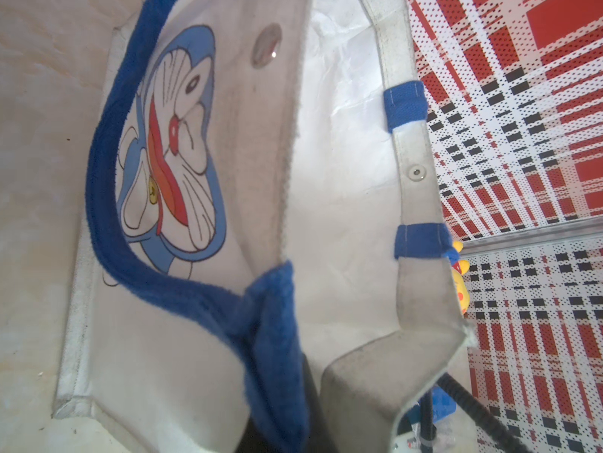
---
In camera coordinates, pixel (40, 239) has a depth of 19.4 cm.
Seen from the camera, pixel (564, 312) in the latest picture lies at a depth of 69.9 cm.
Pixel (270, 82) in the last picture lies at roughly 8.3 cm from the camera.
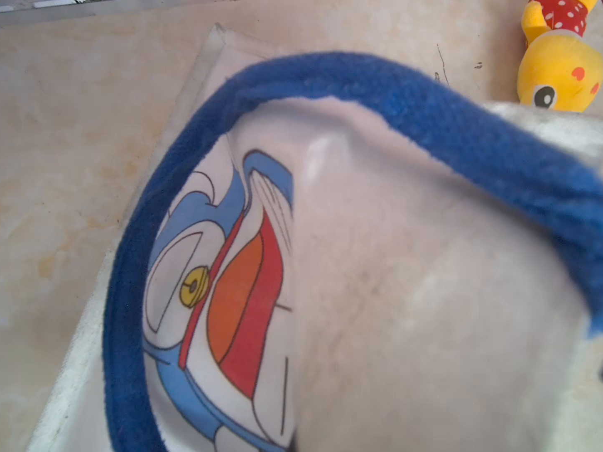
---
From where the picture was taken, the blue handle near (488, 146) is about 5.6 cm away.
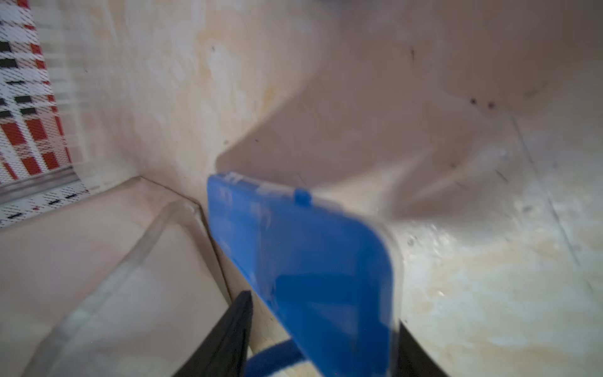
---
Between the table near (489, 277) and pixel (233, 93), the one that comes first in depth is the table near (489, 277).
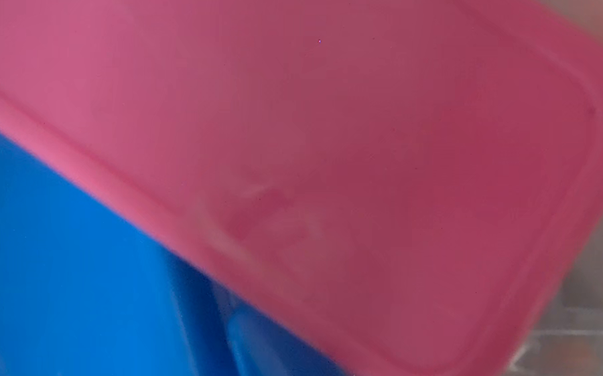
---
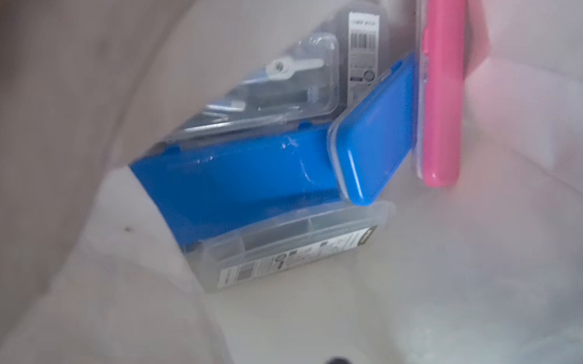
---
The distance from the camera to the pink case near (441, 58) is 25.7 cm.
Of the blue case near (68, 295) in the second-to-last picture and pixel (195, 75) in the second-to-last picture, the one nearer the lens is pixel (195, 75) in the second-to-last picture.
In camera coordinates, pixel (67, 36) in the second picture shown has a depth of 33.2 cm.
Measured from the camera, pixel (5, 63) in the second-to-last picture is 8.0 cm away.
